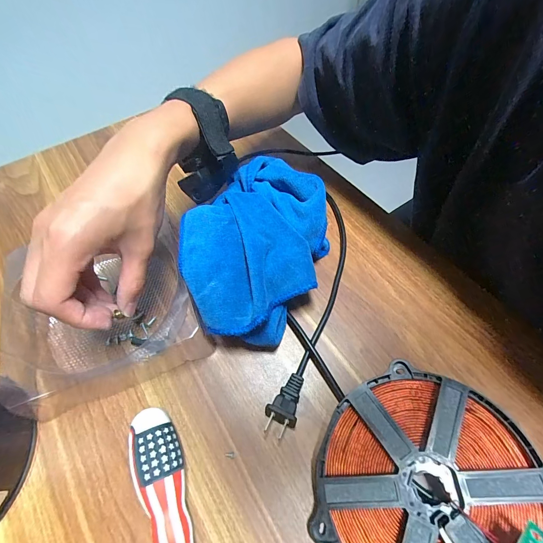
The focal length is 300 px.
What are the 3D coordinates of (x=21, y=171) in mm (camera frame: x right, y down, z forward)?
(-377, -151, 447)

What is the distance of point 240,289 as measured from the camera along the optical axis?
268 mm

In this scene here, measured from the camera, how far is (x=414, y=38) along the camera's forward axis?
0.715 ft

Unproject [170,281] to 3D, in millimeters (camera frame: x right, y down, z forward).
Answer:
(-114, 11, 335)

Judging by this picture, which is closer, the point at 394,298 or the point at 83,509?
the point at 83,509

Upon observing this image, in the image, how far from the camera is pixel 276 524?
0.735ft

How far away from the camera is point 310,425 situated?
0.257 meters

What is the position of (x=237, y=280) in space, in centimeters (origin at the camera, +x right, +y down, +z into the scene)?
(-3.1, 0.8, 26.7)

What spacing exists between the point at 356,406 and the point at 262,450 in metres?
0.087

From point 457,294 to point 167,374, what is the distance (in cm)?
31.1

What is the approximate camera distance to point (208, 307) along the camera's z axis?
0.858 feet

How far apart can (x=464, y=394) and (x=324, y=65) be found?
0.325 meters

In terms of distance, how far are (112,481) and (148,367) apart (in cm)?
9.0

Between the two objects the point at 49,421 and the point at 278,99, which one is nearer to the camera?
the point at 49,421

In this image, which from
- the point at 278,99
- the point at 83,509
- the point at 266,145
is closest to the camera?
the point at 83,509

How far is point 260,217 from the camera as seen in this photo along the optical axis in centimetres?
29.8

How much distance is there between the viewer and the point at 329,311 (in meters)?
0.307

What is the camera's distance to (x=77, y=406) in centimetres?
26.9

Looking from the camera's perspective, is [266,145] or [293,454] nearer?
[293,454]

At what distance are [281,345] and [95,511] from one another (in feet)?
0.641

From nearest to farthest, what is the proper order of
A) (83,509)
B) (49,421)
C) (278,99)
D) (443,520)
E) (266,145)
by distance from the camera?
(443,520) → (83,509) → (49,421) → (278,99) → (266,145)

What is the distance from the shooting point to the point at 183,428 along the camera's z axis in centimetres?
25.8

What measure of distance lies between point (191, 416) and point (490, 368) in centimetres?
27.8
